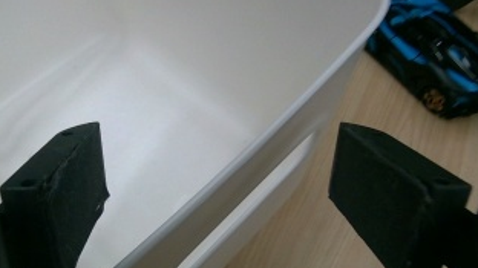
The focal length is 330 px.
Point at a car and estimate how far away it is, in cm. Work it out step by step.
Location: (455, 68)
Endpoints: (419, 100), (468, 27)
Size in the image = sqrt((468 - 419)**2 + (100 - 27)**2) = 88 px
Actual size ~ 6.2 cm
Depth = focal length * actual size / size in the image = 330 * 6.2 / 88 = 23.2 cm
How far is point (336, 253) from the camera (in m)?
0.211
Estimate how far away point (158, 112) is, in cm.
26.4
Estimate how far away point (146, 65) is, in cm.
28.0
